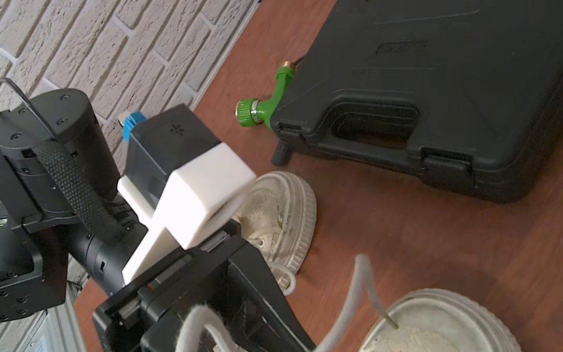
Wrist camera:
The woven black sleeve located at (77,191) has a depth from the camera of 0.187 m.
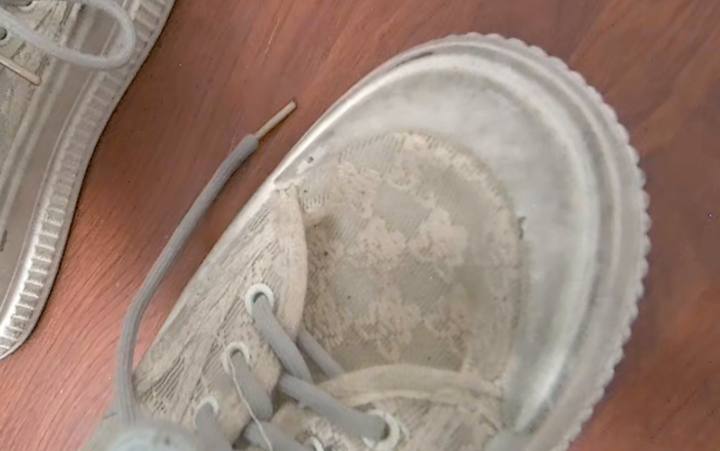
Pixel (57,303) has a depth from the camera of 0.222 m.
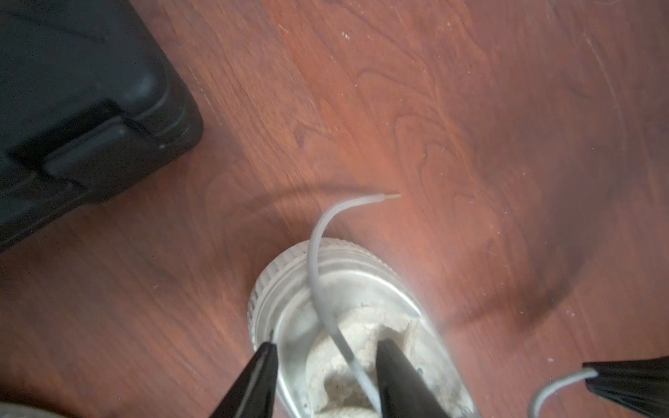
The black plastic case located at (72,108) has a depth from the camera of 0.077 m.
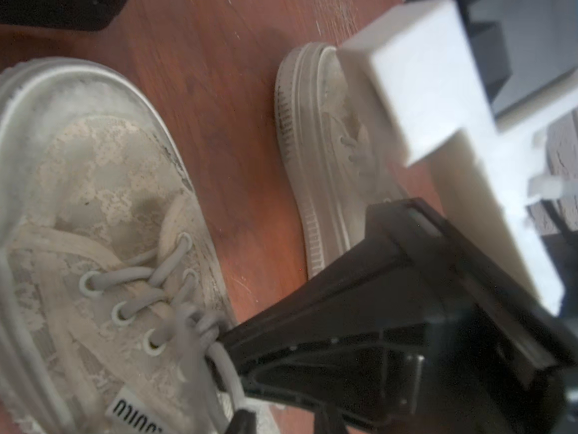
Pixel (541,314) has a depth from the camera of 0.089 m.
